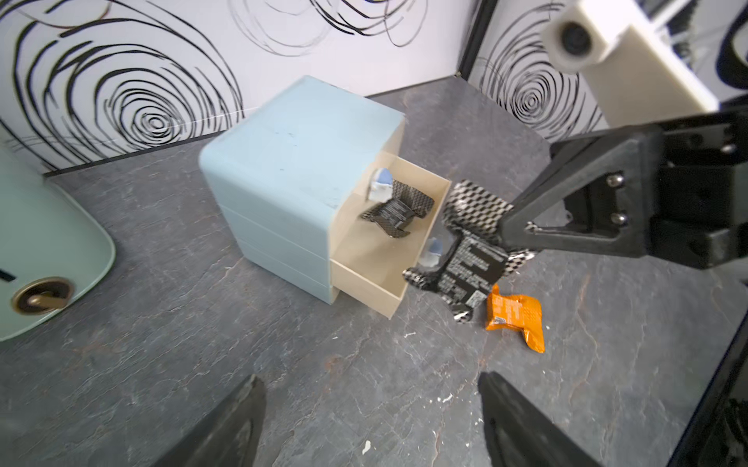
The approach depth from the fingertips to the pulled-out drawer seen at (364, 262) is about 19.2 centimetres.
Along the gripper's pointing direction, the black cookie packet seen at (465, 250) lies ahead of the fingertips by 8.4 centimetres.
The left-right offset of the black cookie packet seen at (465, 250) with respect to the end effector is 6.1 centimetres to the right.
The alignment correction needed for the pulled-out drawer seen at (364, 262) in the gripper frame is 0.7 centimetres to the left and 7.3 centimetres down.
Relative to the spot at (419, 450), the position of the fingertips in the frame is higher.
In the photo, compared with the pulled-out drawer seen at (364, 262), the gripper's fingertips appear lower.
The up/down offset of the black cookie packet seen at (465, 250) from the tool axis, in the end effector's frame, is 0.4 centimetres up.
